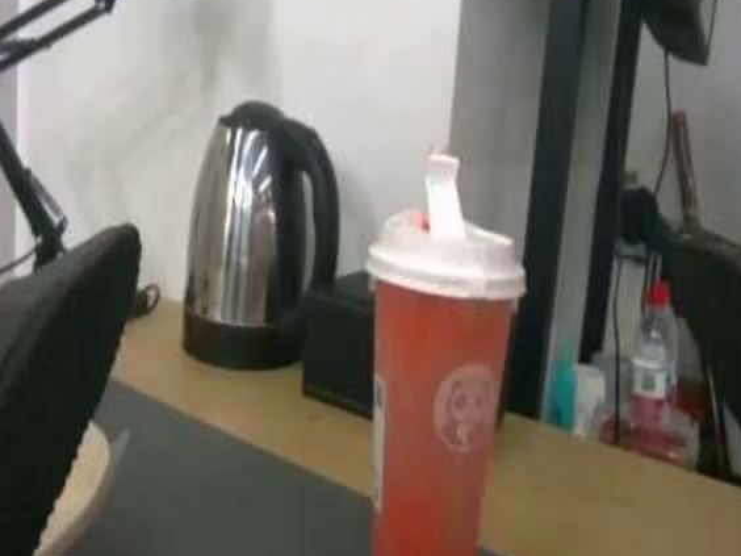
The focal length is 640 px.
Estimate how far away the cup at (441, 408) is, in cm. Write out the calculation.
True size ~ 6.8 cm
Edge pixels: (373, 408), (498, 408)
Size in the image = 498 - 373 = 125 px
Depth = focal length * true size / size in the image = 640 * 6.8 / 125 = 34.8 cm
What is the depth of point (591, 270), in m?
1.285
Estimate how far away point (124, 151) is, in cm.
106.2
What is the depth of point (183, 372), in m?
0.747
